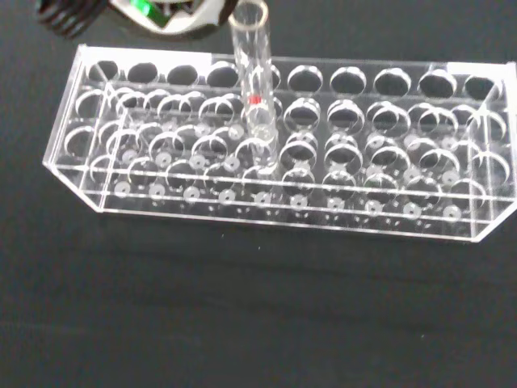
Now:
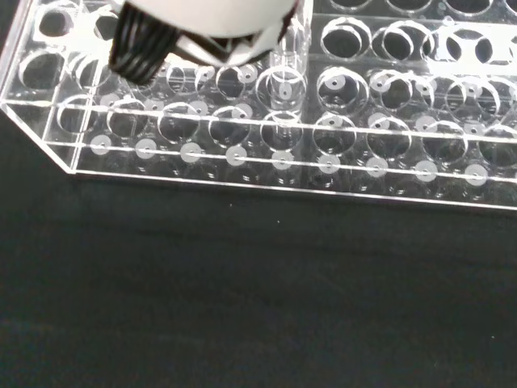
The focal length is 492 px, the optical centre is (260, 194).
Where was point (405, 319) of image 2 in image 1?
[355, 324]
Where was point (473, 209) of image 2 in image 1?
[411, 238]
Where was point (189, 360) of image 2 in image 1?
[189, 356]
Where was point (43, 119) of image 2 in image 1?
[80, 174]
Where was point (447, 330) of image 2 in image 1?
[387, 332]
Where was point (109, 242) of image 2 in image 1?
[128, 266]
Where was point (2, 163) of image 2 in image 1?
[46, 205]
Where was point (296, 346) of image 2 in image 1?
[271, 345]
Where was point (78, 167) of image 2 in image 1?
[105, 207]
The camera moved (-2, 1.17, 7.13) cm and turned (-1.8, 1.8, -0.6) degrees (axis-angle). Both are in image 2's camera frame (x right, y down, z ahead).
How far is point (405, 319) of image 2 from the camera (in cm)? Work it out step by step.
In image 1: (355, 324)
Lens distortion: small
Corrected for the turn = (355, 324) rotated by (1.8, -1.8, 0.6) degrees = (337, 308)
Shift in x = 337 - 405 = -68 px
Pixels from centre = 337 - 260 = 77 px
Depth = (focal length * move right - pixels from centre * move ahead) / shift = (492 * (-2) - 77 * 7.13) / (-68) = (-984 - 549.01) / (-68) = -1533.01 / (-68) = 22.5 cm
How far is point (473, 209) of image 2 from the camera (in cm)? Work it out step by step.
In image 1: (411, 238)
Lens distortion: small
Corrected for the turn = (411, 238) rotated by (1.8, -1.8, 0.6) degrees = (394, 224)
Shift in x = 394 - 473 = -79 px
Pixels from centre = 394 - 260 = 134 px
Depth = (focal length * move right - pixels from centre * move ahead) / shift = (492 * (-2) - 134 * 7.13) / (-79) = (-984 - 955.42) / (-79) = -1939.42 / (-79) = 24.5 cm
